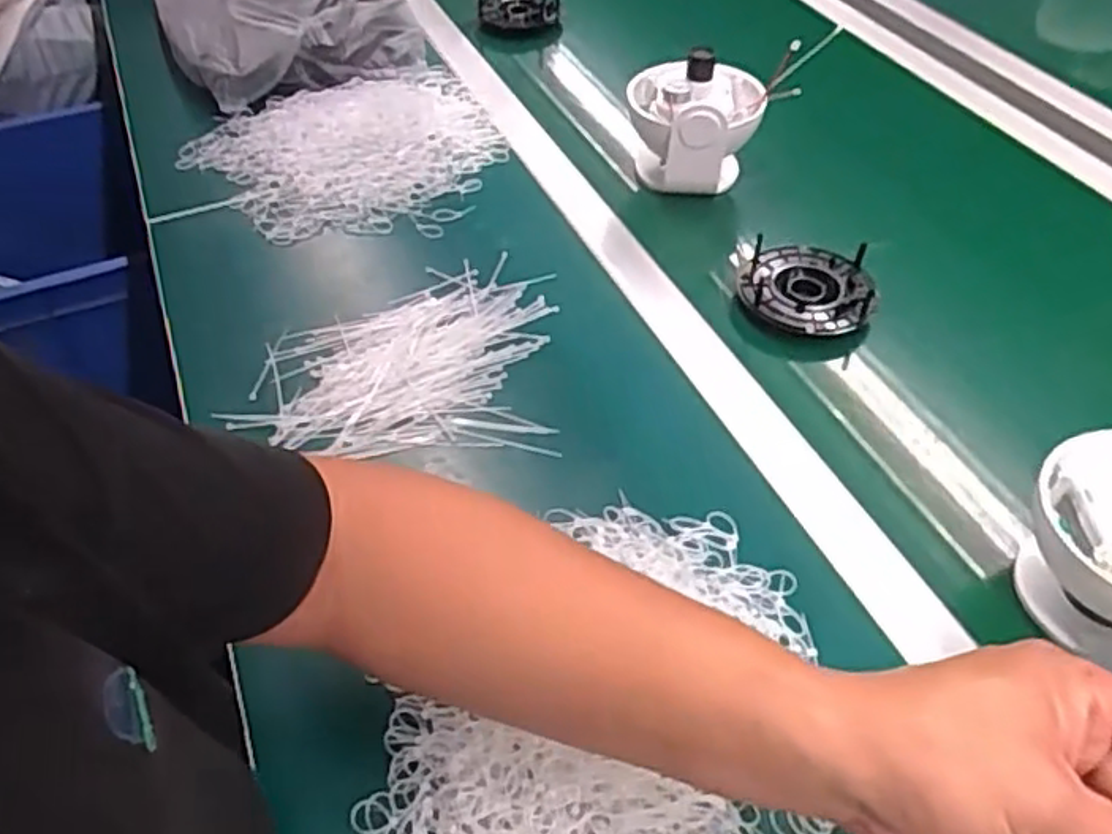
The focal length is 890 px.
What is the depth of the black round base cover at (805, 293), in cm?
69.8
